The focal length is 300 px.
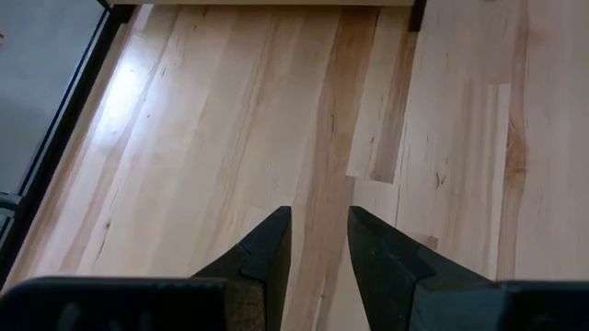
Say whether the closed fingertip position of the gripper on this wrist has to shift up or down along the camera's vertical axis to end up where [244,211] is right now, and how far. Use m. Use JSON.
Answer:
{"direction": "down", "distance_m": 0.024}

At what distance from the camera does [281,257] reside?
7.5 centimetres

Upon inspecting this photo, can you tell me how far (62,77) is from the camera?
408mm

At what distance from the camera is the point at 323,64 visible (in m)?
0.325

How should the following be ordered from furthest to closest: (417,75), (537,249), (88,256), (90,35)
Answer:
1. (90,35)
2. (88,256)
3. (417,75)
4. (537,249)

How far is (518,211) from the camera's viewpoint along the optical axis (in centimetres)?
24.0

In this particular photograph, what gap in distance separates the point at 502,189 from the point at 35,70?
0.603 m

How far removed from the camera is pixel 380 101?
297mm

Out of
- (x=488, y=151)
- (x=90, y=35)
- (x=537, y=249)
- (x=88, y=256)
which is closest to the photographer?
(x=537, y=249)

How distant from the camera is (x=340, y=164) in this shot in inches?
11.33

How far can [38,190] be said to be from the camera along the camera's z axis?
36.2 centimetres

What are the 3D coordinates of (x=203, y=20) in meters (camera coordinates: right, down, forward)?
(-0.122, -0.194, 0.389)

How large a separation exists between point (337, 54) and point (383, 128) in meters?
0.101

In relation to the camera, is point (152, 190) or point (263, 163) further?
point (152, 190)

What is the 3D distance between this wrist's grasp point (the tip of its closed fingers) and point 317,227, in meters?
0.170

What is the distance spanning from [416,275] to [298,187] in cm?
23.2

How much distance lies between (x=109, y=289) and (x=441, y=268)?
6.1 cm

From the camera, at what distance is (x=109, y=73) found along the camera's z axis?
15.86 inches

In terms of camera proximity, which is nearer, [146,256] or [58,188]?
[146,256]

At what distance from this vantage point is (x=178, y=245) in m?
0.305

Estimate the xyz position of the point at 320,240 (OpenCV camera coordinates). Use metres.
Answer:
(0.022, 0.066, 0.272)

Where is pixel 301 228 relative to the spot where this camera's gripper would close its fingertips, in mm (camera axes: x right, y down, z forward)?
(-6, 37, 169)

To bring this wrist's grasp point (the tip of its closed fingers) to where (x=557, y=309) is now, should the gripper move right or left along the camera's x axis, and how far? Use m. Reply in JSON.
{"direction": "right", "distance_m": 0.022}

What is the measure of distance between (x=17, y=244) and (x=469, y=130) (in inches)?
20.08

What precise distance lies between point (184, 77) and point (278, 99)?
0.432ft

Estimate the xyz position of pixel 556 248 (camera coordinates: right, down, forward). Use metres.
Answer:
(0.200, 0.062, 0.227)

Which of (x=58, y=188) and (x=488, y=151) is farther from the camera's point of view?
(x=58, y=188)
